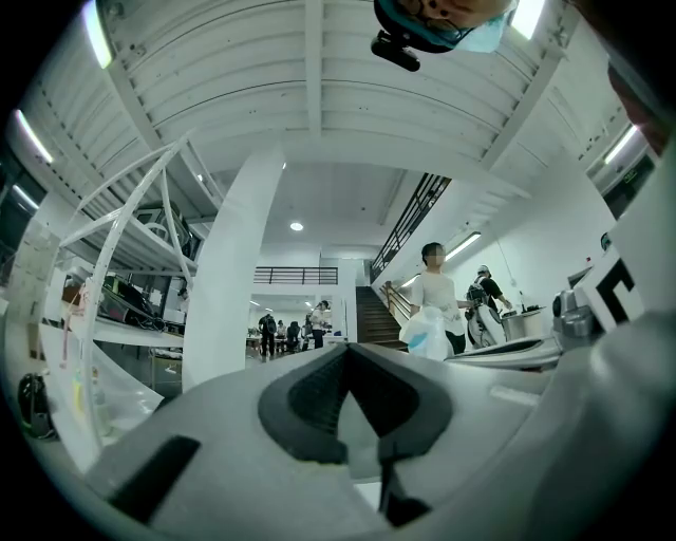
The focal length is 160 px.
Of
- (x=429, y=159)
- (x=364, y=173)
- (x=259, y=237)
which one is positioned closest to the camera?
(x=259, y=237)

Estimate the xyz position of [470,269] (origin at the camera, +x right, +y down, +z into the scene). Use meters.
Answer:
(3.015, 0.045, 3.130)

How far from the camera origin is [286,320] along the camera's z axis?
587.6 centimetres

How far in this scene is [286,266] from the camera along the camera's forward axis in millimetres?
6172

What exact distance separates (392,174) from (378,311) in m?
4.30

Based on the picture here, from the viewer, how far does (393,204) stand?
5.71 m

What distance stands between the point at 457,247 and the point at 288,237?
5.78m

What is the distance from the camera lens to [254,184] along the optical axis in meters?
0.91

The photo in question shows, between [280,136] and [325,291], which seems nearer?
[280,136]

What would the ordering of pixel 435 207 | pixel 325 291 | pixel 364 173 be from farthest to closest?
pixel 325 291, pixel 364 173, pixel 435 207

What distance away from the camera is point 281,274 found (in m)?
6.10

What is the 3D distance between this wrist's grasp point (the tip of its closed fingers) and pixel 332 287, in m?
5.93

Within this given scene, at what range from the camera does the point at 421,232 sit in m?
3.08

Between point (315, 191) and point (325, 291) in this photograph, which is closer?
point (315, 191)

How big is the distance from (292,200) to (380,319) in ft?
15.94

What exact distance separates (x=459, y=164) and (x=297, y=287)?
5.78 metres

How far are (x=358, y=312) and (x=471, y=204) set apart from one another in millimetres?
2509

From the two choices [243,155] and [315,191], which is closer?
[243,155]

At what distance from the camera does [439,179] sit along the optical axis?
2.81 metres

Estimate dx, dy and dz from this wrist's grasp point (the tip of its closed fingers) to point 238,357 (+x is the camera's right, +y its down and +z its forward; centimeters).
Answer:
(-52.9, 40.2, 55.5)

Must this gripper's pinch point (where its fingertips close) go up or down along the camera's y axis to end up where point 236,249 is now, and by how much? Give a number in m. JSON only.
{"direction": "up", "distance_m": 0.148}

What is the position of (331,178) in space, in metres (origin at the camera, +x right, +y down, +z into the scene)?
(-0.317, -2.856, 4.662)

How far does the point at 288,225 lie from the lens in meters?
6.29

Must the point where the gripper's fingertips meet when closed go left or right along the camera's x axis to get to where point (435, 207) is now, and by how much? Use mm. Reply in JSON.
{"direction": "right", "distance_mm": 1684}

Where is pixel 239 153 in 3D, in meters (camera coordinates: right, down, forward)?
(-1.021, -1.148, 1.237)

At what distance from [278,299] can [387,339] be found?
4.42 meters

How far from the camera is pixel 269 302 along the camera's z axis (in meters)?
5.98
